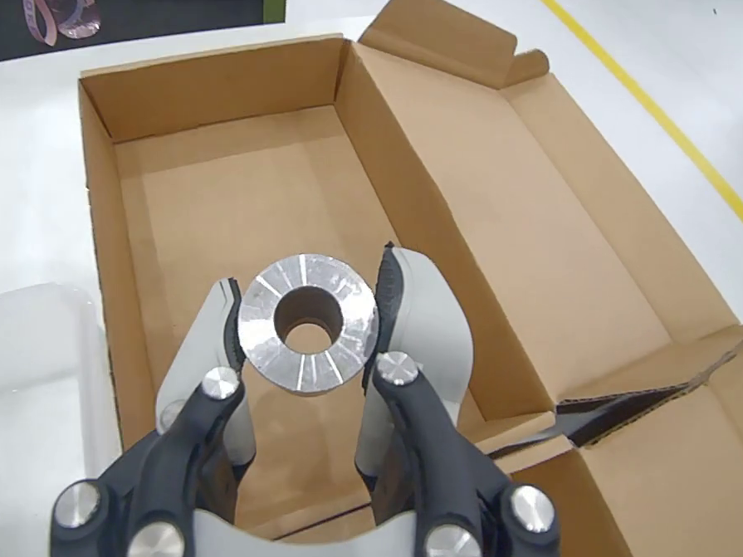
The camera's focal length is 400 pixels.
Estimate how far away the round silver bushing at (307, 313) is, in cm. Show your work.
Physical span ≈ 4.0 cm
Opposite edges: (307, 254), (307, 394)
Apparent span = 394 - 254 = 140 px
Distance = focal length * physical span / apparent span = 400 * 4.0 / 140 = 11.4 cm
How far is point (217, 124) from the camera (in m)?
0.355
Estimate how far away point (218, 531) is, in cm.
6.1
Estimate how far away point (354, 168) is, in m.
0.347
